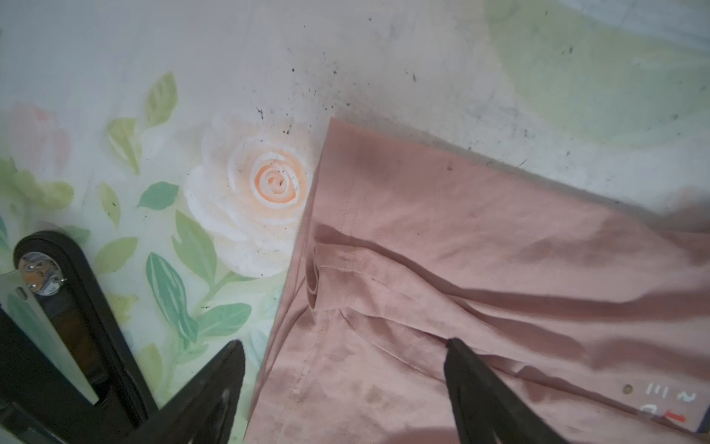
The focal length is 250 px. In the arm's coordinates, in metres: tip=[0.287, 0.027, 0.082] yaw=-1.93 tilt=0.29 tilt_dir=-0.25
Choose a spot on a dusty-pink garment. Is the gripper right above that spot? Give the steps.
Dusty-pink garment: pixel (440, 248)
Going straight down, the gripper lands at: (347, 278)
Gap right in the picture ≈ 0.059 m
Gap up in the picture ≈ 0.018 m
Picture right, in the arm's axes = (cos(yaw), sin(yaw)) = (cos(-1.93), sin(-1.93)) = (-0.352, -0.936)
Picture up, in the arm's axes = (-sin(yaw), cos(yaw)) = (0.936, -0.352)
Move = gap right · picture right + gap up · picture up = 0.059 · (-0.352, -0.936) + 0.018 · (0.936, -0.352) = (-0.004, -0.062) m
New position = tip + move = (0.287, 0.027) + (-0.004, -0.062) = (0.283, -0.035) m
Distance to move = √((-0.004)² + (-0.062)²) = 0.062 m
Lined up (within 0.02 m)? 0.062 ≥ 0.02, so no
